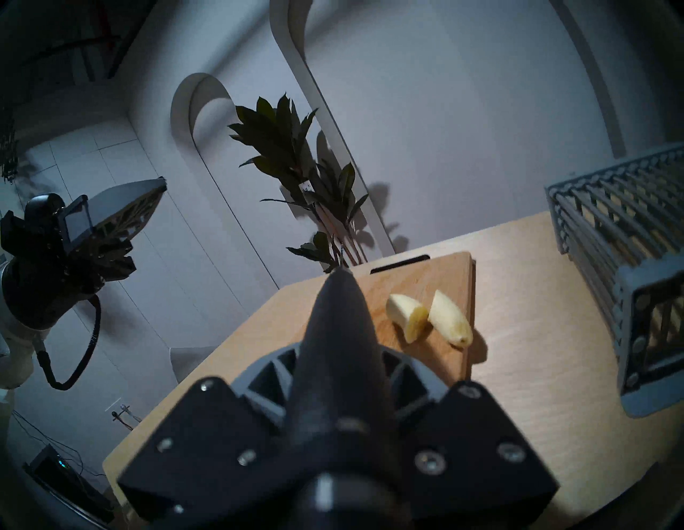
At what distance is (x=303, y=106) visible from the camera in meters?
1.418

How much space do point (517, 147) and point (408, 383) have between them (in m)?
1.409

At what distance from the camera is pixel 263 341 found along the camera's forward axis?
491mm

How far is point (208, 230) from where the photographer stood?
2309 millimetres

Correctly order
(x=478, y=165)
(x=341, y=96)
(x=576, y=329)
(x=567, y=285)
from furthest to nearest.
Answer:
(x=341, y=96)
(x=478, y=165)
(x=567, y=285)
(x=576, y=329)

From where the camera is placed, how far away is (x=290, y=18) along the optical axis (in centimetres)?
135.7

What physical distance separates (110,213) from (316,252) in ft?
4.483

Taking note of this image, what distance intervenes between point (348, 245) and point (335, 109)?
0.850 metres

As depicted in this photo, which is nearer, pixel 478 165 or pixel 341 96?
pixel 478 165

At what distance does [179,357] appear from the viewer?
200.5 cm

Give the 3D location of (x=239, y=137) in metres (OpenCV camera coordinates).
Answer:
(-0.534, -0.689, 1.343)

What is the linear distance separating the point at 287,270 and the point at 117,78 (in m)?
2.568

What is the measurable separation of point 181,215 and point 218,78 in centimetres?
129.9

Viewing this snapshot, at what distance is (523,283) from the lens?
280 millimetres

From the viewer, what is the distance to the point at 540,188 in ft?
3.656

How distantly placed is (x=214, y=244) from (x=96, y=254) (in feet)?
7.858

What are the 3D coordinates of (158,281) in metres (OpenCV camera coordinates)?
(-1.521, 0.135, 2.069)

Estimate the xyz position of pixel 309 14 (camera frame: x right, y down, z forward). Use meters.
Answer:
(-0.174, -1.495, 1.304)

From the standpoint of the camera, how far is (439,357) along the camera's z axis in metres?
0.228

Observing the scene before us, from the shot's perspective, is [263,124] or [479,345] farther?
[263,124]

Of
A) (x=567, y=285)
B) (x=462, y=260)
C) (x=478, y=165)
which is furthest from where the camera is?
(x=478, y=165)

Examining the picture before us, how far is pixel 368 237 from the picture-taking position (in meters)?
1.658

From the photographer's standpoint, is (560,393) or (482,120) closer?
(560,393)
